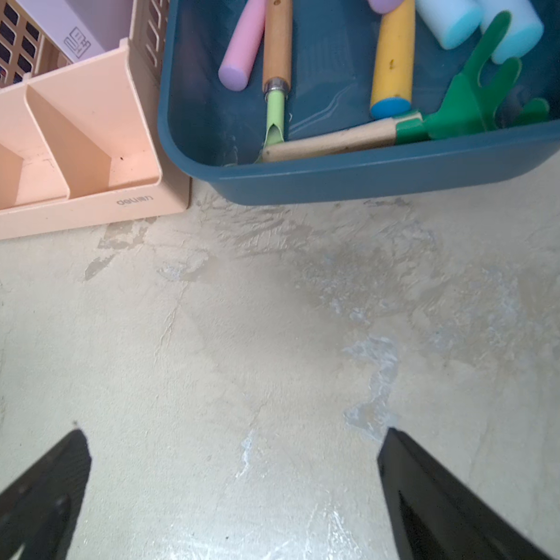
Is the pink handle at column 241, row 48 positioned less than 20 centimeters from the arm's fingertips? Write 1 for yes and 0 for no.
0
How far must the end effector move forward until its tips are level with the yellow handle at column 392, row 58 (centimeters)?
18.6 centimeters in the pointing direction.
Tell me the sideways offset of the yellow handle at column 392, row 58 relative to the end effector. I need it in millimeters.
Roughly 102 millimeters to the right for the yellow handle at column 392, row 58.
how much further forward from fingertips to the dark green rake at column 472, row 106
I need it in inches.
Still 6.8 inches.
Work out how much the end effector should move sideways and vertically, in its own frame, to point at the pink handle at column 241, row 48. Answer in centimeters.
The alignment correction needed for the pink handle at column 241, row 48 in the gripper's own frame is 0.2 centimeters to the right and 13.0 centimeters up.
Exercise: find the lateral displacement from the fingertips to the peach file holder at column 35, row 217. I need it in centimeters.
Best guess: 17.8 centimeters to the left.
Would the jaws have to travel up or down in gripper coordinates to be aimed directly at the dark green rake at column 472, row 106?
For pointing at the dark green rake at column 472, row 106, the required vertical shift in the gripper's frame is up.
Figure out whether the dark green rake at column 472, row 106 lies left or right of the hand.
Right, I think.
